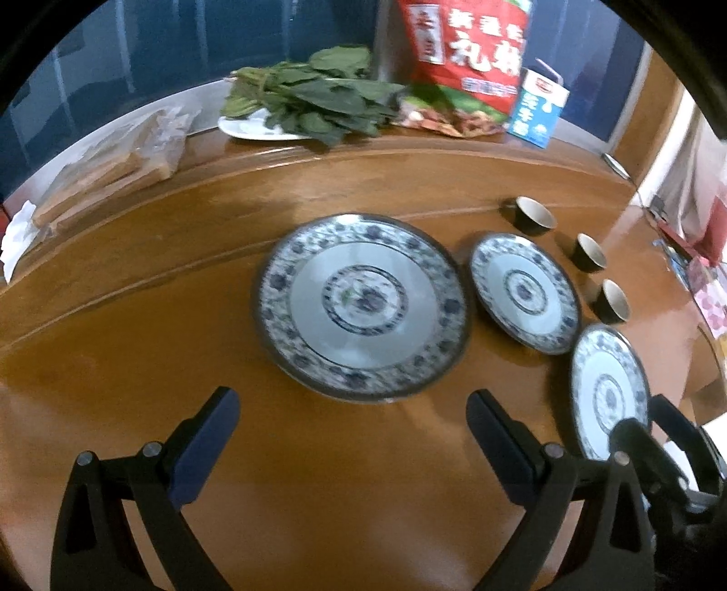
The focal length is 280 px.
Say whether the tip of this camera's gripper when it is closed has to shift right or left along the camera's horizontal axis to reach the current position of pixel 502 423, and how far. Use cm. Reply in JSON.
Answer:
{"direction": "right", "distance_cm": 5.1}

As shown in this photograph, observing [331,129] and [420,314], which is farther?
[420,314]

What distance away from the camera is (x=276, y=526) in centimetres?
13.4

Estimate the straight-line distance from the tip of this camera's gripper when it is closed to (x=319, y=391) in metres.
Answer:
0.04

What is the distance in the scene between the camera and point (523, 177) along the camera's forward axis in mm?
282

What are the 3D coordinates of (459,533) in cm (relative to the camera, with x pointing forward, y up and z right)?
(13.5, -15.5, 7.5)

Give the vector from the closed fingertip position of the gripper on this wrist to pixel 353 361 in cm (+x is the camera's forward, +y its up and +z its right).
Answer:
(6.3, -0.2, 0.2)

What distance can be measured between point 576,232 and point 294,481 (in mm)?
504

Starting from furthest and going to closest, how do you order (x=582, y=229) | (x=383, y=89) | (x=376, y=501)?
(x=582, y=229), (x=383, y=89), (x=376, y=501)

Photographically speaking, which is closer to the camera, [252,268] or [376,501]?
[376,501]

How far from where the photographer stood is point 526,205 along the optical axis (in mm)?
299

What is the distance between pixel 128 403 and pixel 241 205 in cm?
19.0

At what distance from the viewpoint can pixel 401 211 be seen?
0.28m

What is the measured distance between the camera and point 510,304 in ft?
0.77

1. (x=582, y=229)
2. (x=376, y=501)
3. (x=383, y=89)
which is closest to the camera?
(x=376, y=501)

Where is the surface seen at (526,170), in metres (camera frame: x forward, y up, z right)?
(0.271, 0.178, 0.225)

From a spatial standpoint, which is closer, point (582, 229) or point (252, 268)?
point (252, 268)

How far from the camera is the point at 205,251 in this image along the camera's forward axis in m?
0.23

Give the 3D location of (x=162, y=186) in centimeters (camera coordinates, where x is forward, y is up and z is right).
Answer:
(16.4, 9.5, -14.6)

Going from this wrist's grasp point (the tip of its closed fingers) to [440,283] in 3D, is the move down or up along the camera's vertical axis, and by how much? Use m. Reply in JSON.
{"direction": "up", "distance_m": 0.057}

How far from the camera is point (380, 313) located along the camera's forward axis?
0.715ft

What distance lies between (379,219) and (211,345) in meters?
0.19

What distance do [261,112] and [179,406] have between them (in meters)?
0.25

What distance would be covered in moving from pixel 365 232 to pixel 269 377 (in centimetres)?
15.6

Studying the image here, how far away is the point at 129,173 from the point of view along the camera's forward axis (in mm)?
142

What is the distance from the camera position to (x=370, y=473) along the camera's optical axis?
15.9 cm

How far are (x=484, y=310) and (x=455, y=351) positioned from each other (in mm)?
68
